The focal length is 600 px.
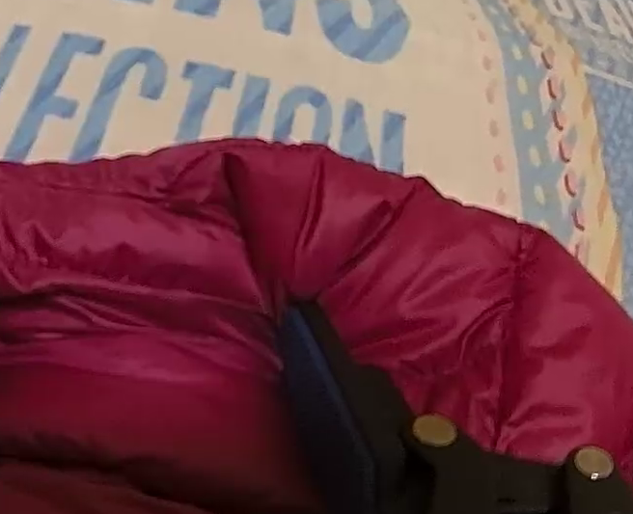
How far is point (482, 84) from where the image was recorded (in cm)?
18.4

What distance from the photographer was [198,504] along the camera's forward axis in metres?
0.095

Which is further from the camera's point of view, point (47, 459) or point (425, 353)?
point (425, 353)

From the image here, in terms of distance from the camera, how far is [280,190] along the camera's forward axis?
112 millimetres

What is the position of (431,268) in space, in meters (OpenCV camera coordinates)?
(0.023, 0.003, 0.119)

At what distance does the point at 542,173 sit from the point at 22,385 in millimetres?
152

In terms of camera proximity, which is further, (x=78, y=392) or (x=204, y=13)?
(x=204, y=13)

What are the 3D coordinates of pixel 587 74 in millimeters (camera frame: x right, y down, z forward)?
(112, -64, 212)

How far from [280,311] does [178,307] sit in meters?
0.019

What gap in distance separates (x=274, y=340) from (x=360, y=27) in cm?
11.3

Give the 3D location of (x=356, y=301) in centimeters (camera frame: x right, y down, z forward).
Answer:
(0.8, 0.9, 11.6)

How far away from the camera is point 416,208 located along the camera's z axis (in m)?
0.123

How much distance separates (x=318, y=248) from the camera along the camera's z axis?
11.3 cm

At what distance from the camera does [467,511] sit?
7.0cm

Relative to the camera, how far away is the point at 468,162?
0.540ft

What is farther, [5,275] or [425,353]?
[425,353]

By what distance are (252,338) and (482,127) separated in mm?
103

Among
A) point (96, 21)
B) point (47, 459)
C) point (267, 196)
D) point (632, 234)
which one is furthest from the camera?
point (632, 234)

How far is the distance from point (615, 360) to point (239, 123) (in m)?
0.106

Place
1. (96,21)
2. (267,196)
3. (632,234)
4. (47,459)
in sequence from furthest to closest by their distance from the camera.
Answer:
(632,234)
(96,21)
(267,196)
(47,459)

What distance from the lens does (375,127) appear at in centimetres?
15.9

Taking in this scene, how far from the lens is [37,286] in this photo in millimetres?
96

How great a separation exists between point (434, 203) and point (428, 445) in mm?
58
